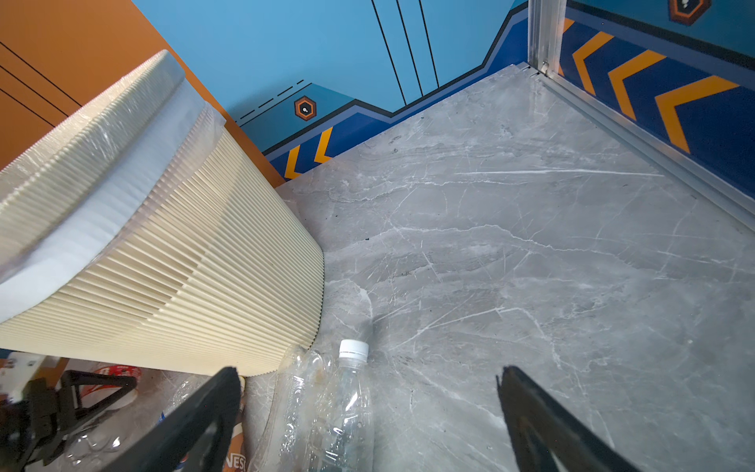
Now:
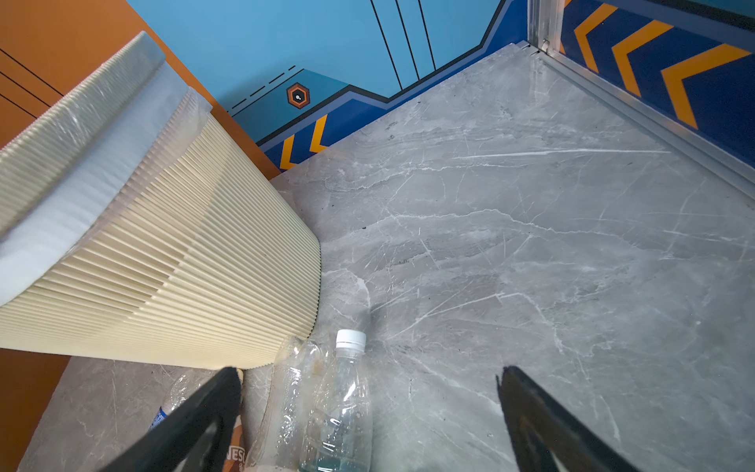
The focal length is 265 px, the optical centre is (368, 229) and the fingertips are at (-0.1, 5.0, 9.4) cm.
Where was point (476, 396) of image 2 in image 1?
[476, 408]
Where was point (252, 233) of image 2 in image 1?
[260, 243]
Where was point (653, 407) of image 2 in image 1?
[647, 423]
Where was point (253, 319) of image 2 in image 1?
[258, 327]
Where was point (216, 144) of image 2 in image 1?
[229, 157]
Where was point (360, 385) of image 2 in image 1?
[362, 395]
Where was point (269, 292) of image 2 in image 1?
[274, 301]
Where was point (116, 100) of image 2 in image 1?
[142, 117]
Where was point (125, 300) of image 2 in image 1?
[140, 307]
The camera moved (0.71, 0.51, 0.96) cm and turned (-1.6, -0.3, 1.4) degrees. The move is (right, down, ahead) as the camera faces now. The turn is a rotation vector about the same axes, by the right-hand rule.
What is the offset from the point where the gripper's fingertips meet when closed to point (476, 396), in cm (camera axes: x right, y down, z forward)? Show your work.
In image 1: (476, 408)
Lens distortion: small
Without the rotation = (476, 408) rotated by (1.6, 0.3, -1.4) degrees = (480, 395)
Parallax in x = 480 - 476 = 4 px, too small to triangulate
Depth by eye ≈ 24.8 cm
Right of the camera ≈ 10.1 cm
Down from the camera ≈ 14.7 cm
From the fingertips = (right, down, depth) - fingertips = (10.1, 14.7, 24.8) - (-0.1, 5.0, 9.4) = (10.2, 9.7, 15.4) cm
Between the fingers? no
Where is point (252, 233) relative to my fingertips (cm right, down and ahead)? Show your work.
In image 1: (260, 243)
Lens distortion: small
Without the rotation = (260, 243) rotated by (1.6, 0.3, -1.4) degrees = (262, 238)
Parallax in x = 262 - 252 = 10 px
Pixels from centre = 262 - 368 = -106 px
Depth = (focal length × move right - pixels from centre × move ahead) / parallax = (265 × 0.71 - (-106) × 0.96) / 10 = (188.15 - (-101.76)) / 10 = 289.91 / 10 = 29.0 cm
Right of the camera = (x - centre x) × depth / focal length = (252 - 368) × 29.0 / 265 = -12.7 cm
Down from the camera = (y - centre y) × depth / focal length = (233 - 229) × 29.0 / 265 = 0.4 cm
From the fingertips = (right, down, depth) - fingertips = (-12.7, 0.4, 29.0) - (-0.1, 5.0, 9.4) = (-12.6, -4.6, 19.6) cm
Between the fingers? no
